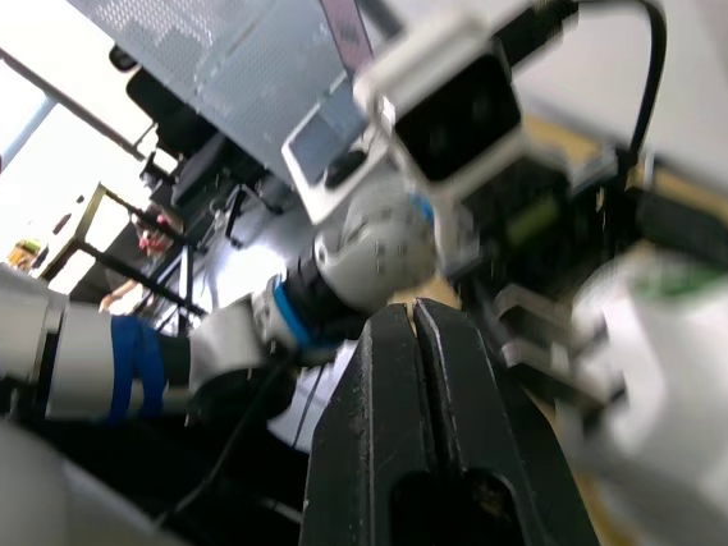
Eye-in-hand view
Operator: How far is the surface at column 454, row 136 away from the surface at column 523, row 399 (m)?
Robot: 0.114m.
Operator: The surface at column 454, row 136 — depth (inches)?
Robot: 6.5in.
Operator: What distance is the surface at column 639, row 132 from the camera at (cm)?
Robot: 23.2cm.
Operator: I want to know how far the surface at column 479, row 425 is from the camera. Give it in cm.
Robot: 6.4cm.
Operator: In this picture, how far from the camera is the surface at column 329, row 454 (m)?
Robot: 0.064m.
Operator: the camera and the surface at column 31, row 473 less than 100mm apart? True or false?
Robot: False.
